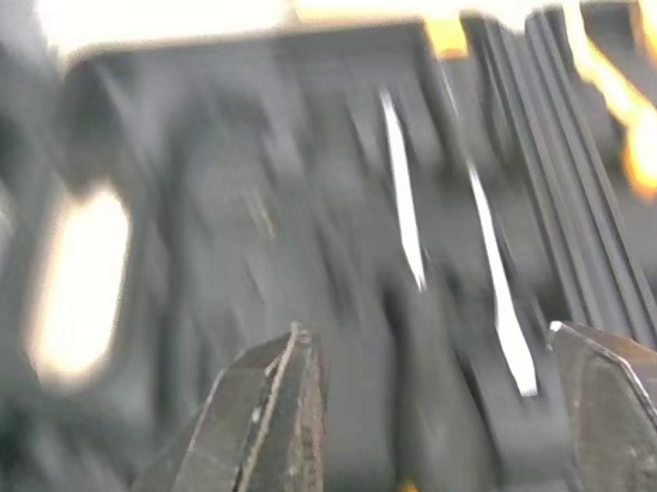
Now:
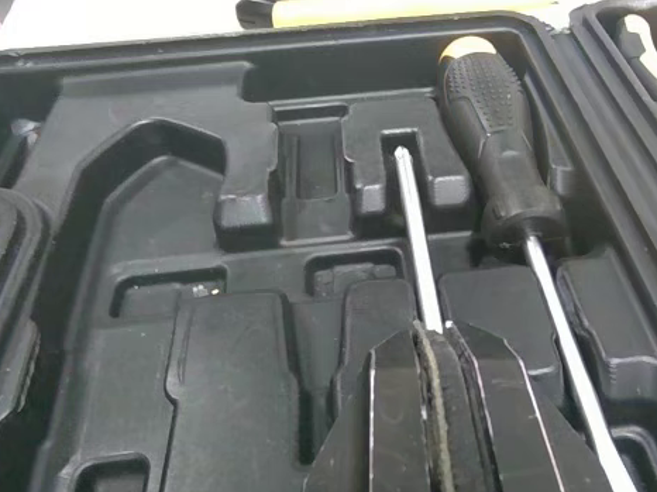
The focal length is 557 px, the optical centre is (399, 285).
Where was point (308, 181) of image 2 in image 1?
[326, 135]
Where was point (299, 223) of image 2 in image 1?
[322, 167]
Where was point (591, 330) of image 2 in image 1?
[506, 242]
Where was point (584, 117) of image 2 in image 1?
[520, 93]
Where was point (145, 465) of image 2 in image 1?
[237, 321]
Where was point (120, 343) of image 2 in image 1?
[211, 249]
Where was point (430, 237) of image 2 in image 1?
[412, 175]
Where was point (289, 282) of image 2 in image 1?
[317, 209]
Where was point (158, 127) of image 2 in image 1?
[217, 95]
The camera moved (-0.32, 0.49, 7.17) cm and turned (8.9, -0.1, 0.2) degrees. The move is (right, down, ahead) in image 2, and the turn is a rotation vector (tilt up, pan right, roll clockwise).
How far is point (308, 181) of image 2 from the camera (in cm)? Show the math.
In image 1: (326, 135)
Lens distortion: small
With the camera's turn undone = (326, 135) rotated by (-8.9, 0.1, -0.2) degrees = (329, 225)
Shift in y = 225 − 181 = 44 px
Pixels from centre = 225 − 285 = -60 px
Depth = (focal length × move down − pixels from centre × move ahead) / shift = (557 × 0.49 − (-60) × 7.17) / 44 = (272.93 − (-430.2)) / 44 = 703.13 / 44 = 16.0 cm
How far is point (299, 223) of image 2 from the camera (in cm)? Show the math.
In image 1: (322, 167)
Lens distortion: small
With the camera's turn undone = (322, 167) rotated by (-8.9, 0.1, -0.2) degrees = (324, 255)
Shift in y = 255 − 223 = 32 px
Pixels from centre = 255 − 285 = -30 px
Depth = (focal length × move down − pixels from centre × move ahead) / shift = (557 × 0.49 − (-30) × 7.17) / 32 = (272.93 − (-215.1)) / 32 = 488.03 / 32 = 15.3 cm
